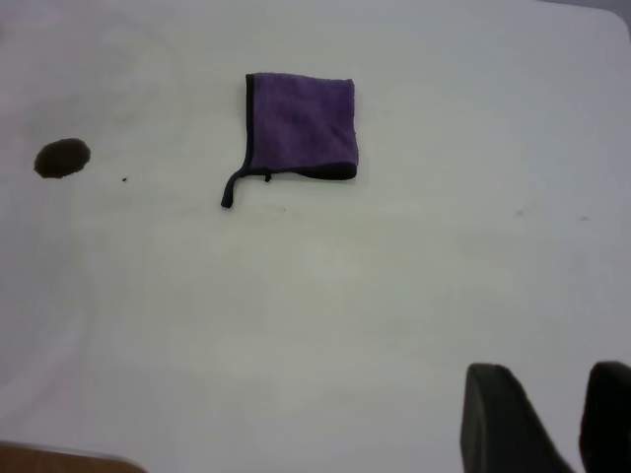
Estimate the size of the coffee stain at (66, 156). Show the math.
Real span: about 5.2 cm
Endpoints: (34, 167), (89, 149)
Apparent span = sqrt((89 - 34)^2 + (167 - 149)^2) = 58 px
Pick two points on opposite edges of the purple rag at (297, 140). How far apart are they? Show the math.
Real span: about 10.7 cm
Endpoints: (246, 140), (356, 140)
Apparent span = 356 - 246 = 110 px
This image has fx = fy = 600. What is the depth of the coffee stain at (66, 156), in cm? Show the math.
Distance from the camera = focal length * real span / apparent span = 600 * 5.2 / 58 = 53.8 cm
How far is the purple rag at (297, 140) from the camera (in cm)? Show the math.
Distance from the camera = focal length * real span / apparent span = 600 * 10.7 / 110 = 58.4 cm
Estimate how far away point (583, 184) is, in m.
0.58
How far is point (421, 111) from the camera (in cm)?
61.9
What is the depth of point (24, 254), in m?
0.52
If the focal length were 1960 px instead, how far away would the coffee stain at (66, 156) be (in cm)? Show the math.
Distance from the camera = focal length * real span / apparent span = 1960 * 5.2 / 58 = 175.7 cm
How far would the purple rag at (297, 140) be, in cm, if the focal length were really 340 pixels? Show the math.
Distance from the camera = focal length * real span / apparent span = 340 * 10.7 / 110 = 33.1 cm
